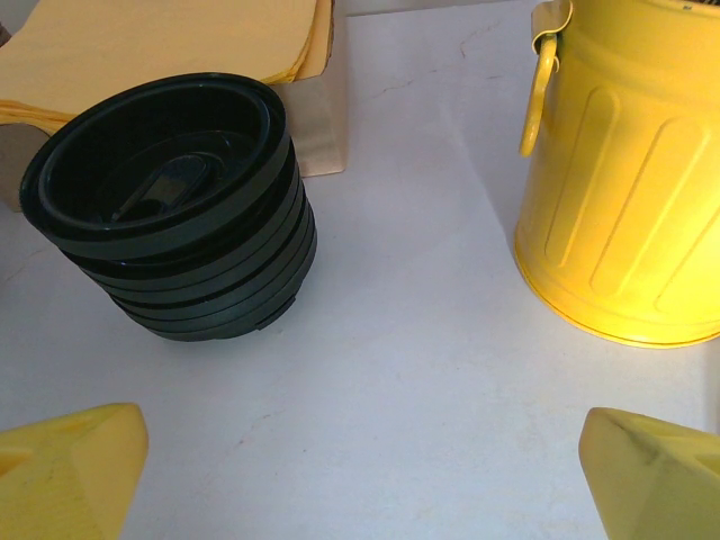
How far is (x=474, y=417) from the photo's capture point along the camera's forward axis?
15.5 centimetres

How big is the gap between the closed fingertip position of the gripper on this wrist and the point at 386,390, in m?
0.073

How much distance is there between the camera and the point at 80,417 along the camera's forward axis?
3.29 inches

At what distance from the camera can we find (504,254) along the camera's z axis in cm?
19.8

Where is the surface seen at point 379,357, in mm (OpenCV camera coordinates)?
(9, 34, 175)

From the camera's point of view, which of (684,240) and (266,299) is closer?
(684,240)

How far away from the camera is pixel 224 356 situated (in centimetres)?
18.4

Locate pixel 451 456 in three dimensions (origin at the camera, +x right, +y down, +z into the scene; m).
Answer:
(0.032, 0.063, 0.148)

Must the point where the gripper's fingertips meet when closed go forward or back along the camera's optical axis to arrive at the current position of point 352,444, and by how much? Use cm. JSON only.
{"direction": "forward", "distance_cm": 6.1}

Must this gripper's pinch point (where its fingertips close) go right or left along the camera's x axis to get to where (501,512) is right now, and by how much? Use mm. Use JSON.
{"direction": "right", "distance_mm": 43}

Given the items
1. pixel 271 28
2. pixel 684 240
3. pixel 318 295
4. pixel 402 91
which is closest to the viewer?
pixel 684 240

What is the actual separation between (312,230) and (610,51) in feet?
0.391

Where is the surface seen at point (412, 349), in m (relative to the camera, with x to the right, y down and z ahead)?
(0.022, 0.031, 0.175)

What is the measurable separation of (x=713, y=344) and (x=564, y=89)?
112 mm

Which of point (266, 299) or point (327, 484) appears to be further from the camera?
point (266, 299)

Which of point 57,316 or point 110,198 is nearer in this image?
point 110,198

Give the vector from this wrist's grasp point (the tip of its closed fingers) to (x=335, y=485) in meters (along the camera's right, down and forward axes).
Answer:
(-0.009, 0.039, 0.054)

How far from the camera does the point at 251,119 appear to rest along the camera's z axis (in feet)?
0.543

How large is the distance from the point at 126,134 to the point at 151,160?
1.3 cm

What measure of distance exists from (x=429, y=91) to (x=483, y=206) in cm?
11.2

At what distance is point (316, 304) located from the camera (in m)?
0.194

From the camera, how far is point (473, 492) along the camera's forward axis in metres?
0.141

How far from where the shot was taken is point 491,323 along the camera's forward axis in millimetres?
177

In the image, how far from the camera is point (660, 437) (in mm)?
76

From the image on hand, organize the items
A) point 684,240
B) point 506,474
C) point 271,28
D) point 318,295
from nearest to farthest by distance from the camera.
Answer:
1. point 684,240
2. point 506,474
3. point 318,295
4. point 271,28

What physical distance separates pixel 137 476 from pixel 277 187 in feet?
0.319

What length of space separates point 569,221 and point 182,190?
13.3 cm
